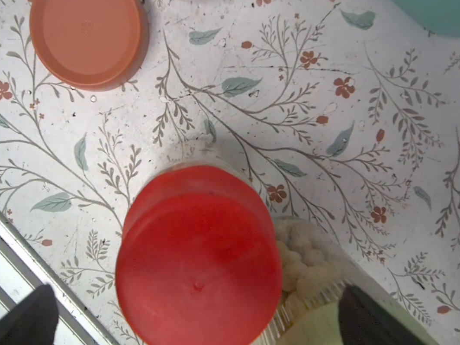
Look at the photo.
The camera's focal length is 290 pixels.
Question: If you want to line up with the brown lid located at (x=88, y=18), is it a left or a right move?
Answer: left

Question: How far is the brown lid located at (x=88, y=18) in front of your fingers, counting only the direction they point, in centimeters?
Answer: about 16.0 centimeters

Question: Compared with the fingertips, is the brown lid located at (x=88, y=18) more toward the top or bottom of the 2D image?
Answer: top

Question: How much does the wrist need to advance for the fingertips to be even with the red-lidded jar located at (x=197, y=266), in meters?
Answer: about 0.014 meters

